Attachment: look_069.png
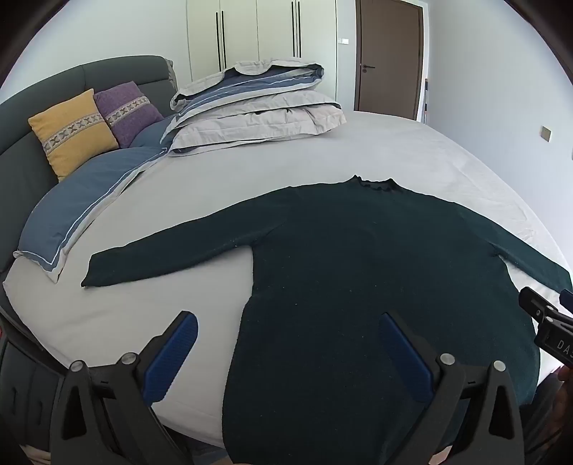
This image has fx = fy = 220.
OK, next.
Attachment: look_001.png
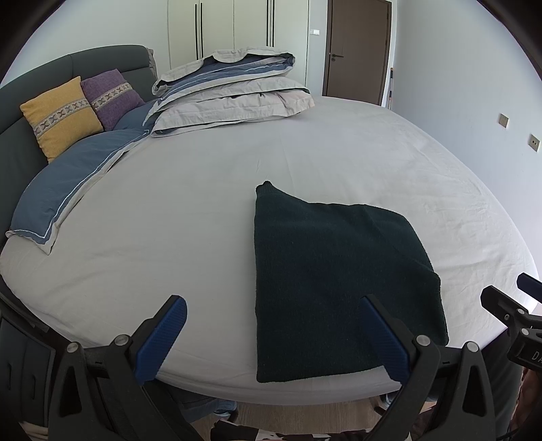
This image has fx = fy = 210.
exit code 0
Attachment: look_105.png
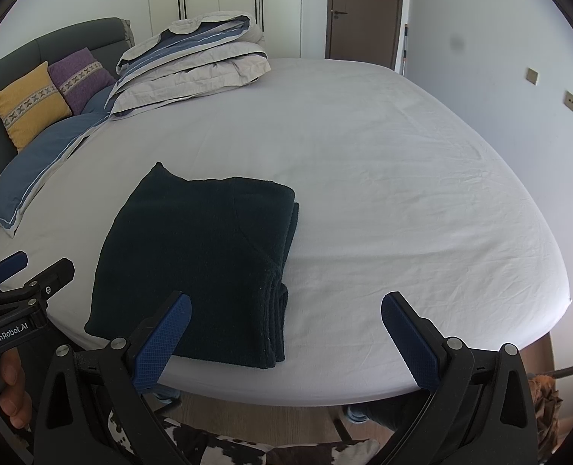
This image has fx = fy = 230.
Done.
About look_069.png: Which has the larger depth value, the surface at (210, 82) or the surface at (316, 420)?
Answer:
The surface at (210, 82)
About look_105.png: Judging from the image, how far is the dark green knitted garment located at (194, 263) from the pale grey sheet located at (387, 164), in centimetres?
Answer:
Roughly 44.2 centimeters
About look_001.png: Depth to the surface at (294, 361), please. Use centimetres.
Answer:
Roughly 18.3 centimeters
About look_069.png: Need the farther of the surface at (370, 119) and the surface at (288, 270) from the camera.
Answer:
The surface at (370, 119)
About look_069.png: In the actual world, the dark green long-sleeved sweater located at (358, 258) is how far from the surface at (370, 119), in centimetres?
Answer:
Roughly 127.1 centimeters
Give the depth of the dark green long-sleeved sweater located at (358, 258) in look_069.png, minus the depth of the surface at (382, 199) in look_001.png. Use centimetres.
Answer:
-9.2 centimeters
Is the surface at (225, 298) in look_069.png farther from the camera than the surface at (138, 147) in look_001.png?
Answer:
No
